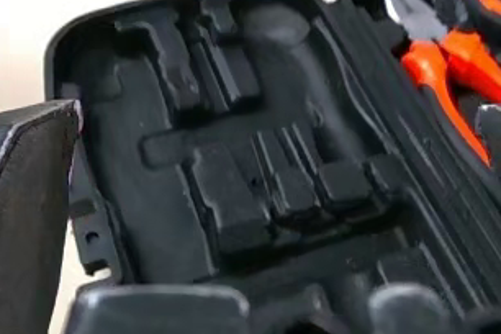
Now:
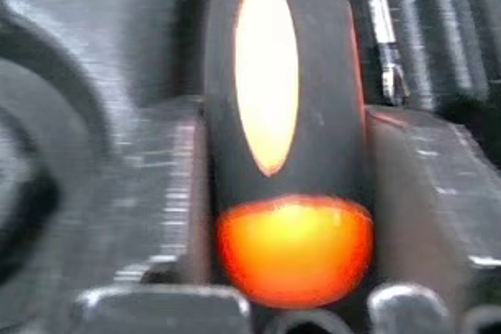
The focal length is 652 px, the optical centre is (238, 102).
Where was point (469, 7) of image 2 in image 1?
[479, 283]
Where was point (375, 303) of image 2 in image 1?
on the gripper
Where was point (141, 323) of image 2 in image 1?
on the gripper
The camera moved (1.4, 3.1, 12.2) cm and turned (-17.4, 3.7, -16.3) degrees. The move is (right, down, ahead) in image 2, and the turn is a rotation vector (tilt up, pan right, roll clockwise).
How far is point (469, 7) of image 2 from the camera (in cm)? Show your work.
In image 1: (479, 283)
Lens distortion: small
Without the rotation = (479, 283) rotated by (17.4, -3.7, 16.3) degrees = (393, 132)
Parallax in y = 132 - 7 = 125 px
Pixels from centre = 132 - 102 = 30 px
Depth = (focal length × move down - pixels from centre × move ahead) / parallax = (652 × 3.1 - 30 × 12.2) / 125 = (2021.2 - 366) / 125 = 1655.2 / 125 = 13.2 cm
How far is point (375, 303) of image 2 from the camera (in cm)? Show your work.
In image 1: it moves with the camera, so can't triangulate
Estimated depth ≈ 5.2 cm
